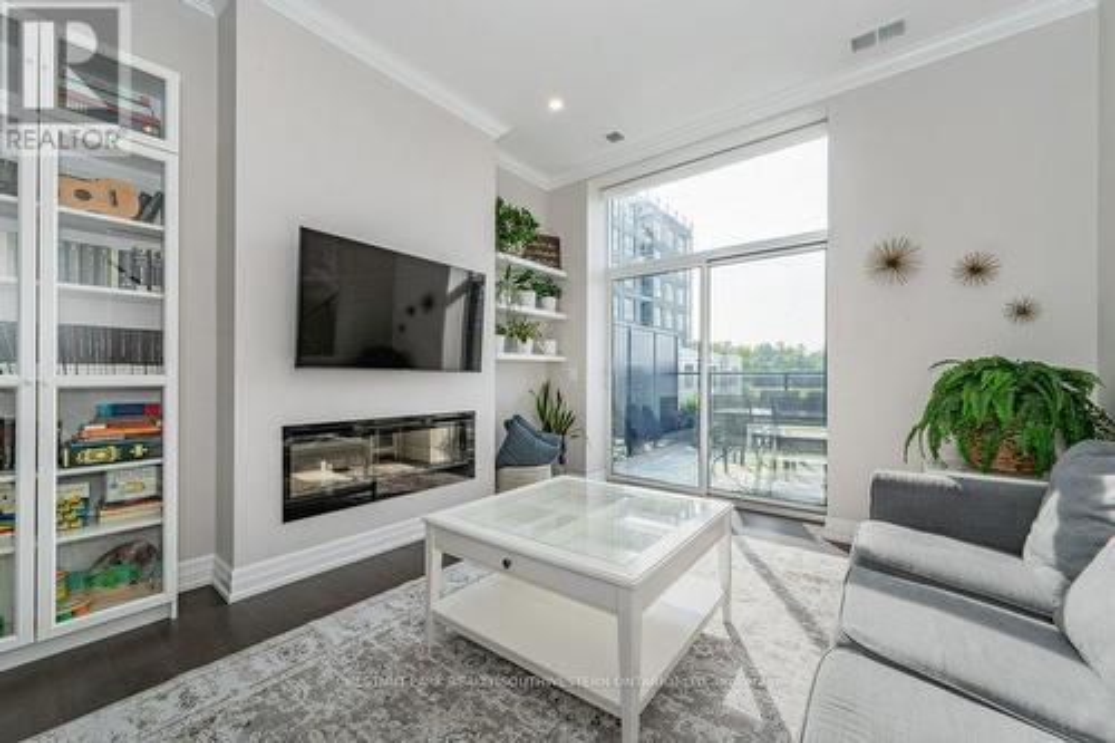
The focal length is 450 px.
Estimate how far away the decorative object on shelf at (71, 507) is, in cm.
185.7
